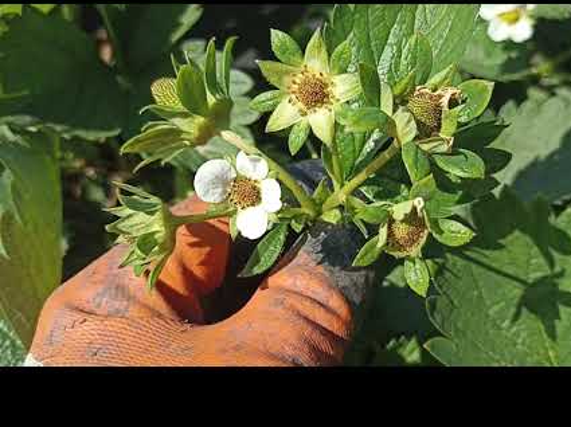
(1) How far from the camera would you say the flower stem at (277, 169) is? (in cm)
Solution: 46.8 centimeters
(2) Find the real distance, not the image one, between the green leaf at (521, 290) and the strawberry flower at (241, 191). (in cm)
Solution: 13.8 centimeters
(3) How far from the camera would you say the flower with brown center at (306, 89) is? (in cm)
Solution: 45.9 centimeters
(4) How far away does the orange work glove sit from the point where this was shot? (in cm)
Solution: 49.3 centimeters
(5) How much distance lies between the flower with brown center at (306, 89) and the flower cluster at (340, 130), point to point? (in cm)
Solution: 3.7 centimeters
(6) Report the depth value at the strawberry flower at (241, 191). (in cm)
Solution: 45.9 centimeters
